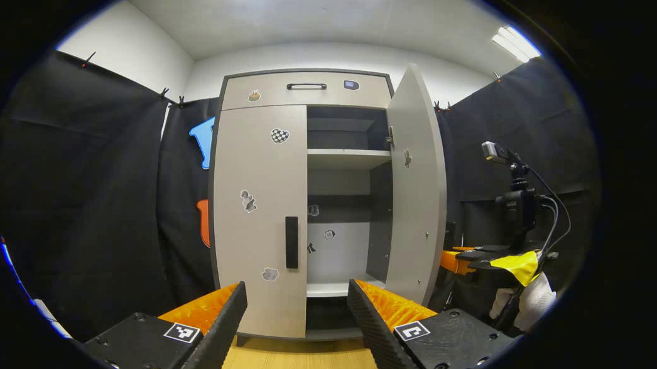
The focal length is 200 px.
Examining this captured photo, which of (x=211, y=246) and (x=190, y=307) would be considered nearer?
(x=190, y=307)

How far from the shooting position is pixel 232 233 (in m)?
0.441

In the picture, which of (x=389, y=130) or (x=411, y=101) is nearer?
(x=411, y=101)

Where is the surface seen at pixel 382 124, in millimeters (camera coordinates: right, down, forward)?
(175, -216, 601)

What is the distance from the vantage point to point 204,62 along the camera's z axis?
1242 millimetres

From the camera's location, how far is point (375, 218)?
0.699 m

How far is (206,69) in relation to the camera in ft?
4.056

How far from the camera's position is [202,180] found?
86.1cm

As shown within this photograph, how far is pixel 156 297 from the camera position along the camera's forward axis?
1.875 feet

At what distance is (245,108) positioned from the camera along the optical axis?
1.567 ft

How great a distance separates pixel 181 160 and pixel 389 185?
984 mm

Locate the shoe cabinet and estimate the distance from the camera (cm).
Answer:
(303, 91), 50.5 cm

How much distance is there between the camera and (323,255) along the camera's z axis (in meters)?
0.735

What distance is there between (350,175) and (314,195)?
16.6cm

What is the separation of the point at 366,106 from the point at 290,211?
0.386 m

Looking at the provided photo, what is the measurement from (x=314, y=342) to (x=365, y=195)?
0.658 meters

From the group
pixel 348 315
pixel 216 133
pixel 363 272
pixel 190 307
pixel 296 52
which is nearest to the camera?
pixel 190 307

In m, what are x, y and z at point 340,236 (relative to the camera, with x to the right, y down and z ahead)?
(0.048, 0.225, 0.750)
